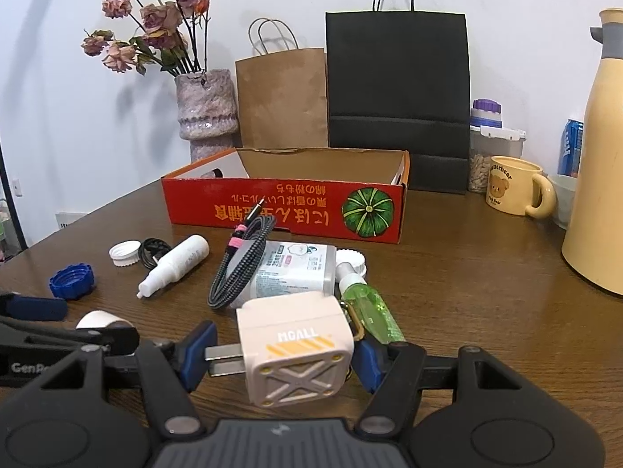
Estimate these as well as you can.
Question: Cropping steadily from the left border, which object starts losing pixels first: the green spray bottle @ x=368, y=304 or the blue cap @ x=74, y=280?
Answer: The blue cap

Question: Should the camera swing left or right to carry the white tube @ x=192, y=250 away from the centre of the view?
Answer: Right

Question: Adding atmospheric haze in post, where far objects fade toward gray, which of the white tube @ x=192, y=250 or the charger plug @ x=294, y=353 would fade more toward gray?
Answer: The white tube

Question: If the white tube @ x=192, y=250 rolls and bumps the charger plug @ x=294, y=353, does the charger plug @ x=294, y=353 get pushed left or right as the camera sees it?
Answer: Right

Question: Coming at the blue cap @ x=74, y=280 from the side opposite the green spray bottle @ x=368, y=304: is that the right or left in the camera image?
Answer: Left

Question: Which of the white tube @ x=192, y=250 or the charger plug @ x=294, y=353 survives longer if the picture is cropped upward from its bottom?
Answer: The white tube

